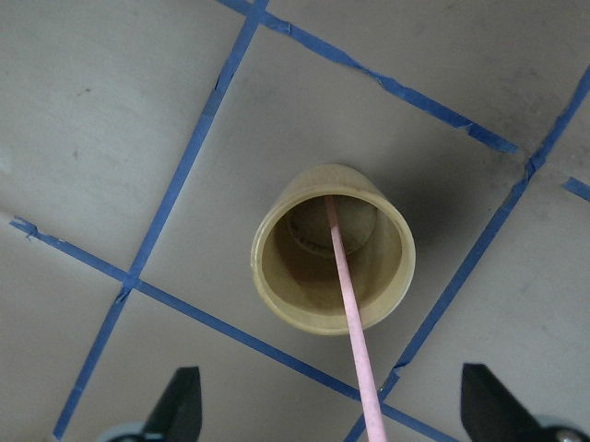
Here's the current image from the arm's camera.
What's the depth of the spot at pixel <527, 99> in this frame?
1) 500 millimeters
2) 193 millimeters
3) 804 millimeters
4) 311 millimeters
4
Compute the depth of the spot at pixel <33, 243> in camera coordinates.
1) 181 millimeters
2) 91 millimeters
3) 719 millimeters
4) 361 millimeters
4
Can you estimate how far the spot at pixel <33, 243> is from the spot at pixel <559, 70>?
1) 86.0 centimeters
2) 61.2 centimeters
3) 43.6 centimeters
3
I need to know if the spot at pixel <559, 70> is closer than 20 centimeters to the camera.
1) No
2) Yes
1
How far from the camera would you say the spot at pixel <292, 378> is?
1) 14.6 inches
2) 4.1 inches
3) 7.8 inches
1
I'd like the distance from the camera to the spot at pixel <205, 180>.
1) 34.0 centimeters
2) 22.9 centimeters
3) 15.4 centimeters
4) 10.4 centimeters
1
